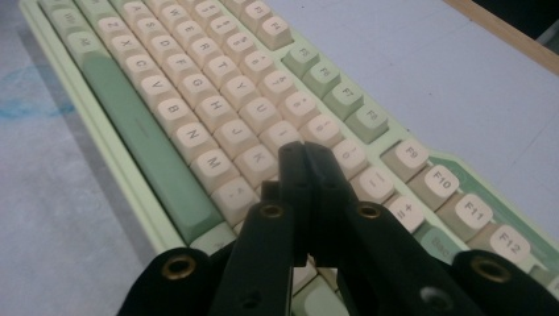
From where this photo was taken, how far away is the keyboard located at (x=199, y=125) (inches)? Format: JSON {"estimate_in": 5.7}
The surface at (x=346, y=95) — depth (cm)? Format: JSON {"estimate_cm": 16.0}
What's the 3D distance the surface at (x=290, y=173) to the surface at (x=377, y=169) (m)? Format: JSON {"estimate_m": 0.068}
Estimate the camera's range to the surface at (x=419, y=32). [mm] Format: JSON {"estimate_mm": 283}
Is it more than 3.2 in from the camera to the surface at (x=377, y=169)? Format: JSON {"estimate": true}
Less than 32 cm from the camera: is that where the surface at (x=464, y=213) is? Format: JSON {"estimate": true}
